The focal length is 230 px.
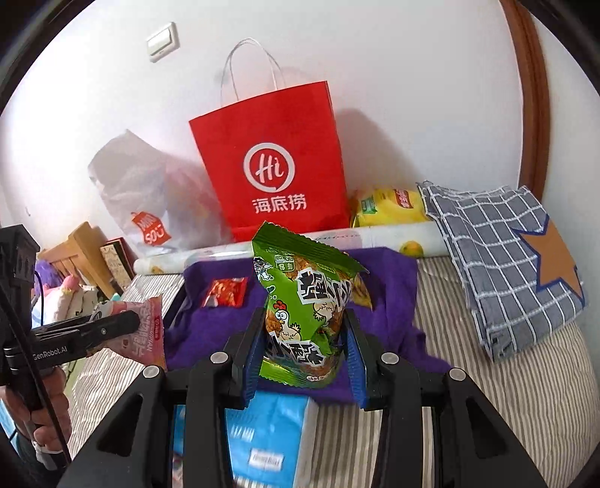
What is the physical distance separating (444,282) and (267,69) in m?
0.485

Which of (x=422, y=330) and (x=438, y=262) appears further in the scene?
(x=438, y=262)

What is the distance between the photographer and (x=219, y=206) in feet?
1.500

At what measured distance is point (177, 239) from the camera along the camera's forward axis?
16.15 inches

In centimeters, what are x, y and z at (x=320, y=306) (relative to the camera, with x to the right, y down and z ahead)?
(0.7, 2.1, 9.3)

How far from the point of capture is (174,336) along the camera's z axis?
0.284 meters

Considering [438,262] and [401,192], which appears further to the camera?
[401,192]

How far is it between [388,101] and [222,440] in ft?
1.601

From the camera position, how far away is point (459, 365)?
0.641ft

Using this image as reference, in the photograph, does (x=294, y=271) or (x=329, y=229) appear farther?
(x=329, y=229)

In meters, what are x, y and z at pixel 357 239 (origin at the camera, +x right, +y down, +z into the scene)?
(0.080, -0.024, 0.341)

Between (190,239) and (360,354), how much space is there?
42.4 centimetres

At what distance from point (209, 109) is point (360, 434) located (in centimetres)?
59.2

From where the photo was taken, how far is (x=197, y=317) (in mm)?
325

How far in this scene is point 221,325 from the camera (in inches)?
12.11

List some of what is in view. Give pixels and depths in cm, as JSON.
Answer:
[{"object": "green chicken-print snack bag", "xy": [303, 300], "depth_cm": 9.4}]

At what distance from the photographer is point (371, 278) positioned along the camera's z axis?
31.5 cm

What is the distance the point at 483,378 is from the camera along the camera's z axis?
0.558 ft
